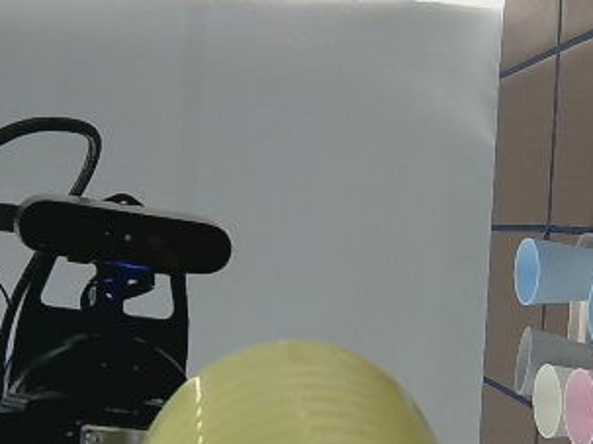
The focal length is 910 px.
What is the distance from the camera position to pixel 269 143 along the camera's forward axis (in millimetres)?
2416

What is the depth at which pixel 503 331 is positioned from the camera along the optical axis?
1.37 meters

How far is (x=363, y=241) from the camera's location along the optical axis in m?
2.45

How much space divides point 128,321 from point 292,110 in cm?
208.1

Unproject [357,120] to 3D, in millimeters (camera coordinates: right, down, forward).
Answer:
(161, -271, 2428)

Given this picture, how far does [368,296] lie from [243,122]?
576 millimetres

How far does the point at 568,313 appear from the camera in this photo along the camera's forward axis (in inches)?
44.46

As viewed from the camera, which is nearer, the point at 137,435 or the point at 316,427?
the point at 316,427

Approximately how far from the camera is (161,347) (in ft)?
1.18

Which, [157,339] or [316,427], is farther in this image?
[157,339]

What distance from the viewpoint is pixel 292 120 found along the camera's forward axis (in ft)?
7.93

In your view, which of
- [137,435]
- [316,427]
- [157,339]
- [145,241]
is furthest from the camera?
[145,241]

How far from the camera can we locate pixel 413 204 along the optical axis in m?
2.45

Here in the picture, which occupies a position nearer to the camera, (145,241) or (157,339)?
(157,339)

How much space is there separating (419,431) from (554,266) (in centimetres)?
89.4

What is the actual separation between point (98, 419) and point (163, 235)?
0.324 feet

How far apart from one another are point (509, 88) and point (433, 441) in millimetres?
1288

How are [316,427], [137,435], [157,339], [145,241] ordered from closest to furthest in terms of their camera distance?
[316,427] < [137,435] < [157,339] < [145,241]

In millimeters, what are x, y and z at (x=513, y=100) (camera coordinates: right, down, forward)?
(324, -181, 1374)

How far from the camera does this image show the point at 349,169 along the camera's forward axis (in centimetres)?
243.5

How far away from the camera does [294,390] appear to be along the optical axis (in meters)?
0.17

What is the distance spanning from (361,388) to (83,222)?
0.750ft

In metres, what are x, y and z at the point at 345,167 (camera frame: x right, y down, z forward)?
(0.130, -0.146, 2.434)
